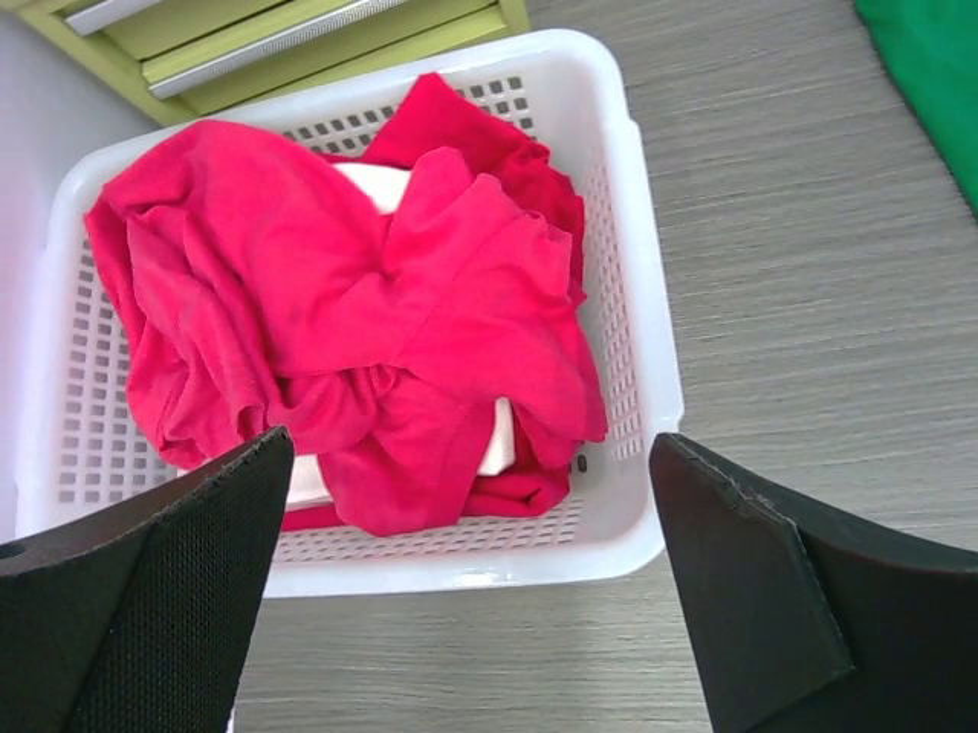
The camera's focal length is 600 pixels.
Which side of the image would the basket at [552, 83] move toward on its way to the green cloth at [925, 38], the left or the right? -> Right.
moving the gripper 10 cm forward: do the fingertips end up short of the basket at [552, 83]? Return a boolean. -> True
